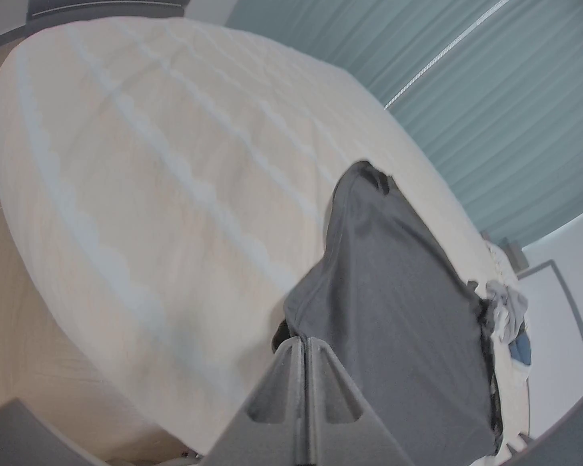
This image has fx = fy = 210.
Estimate depth: pixel column 265, row 74. Tell me briefly. -> Estimated at 296 mm.
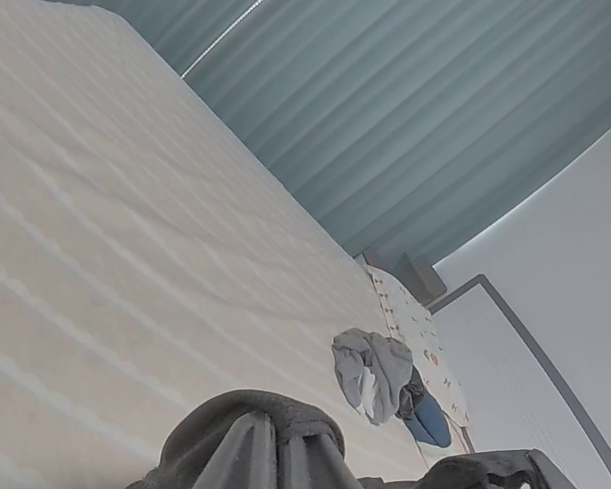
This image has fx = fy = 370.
Estimate depth: pixel column 573, row 55. Tell me briefly. -> Estimated at 1572 mm.
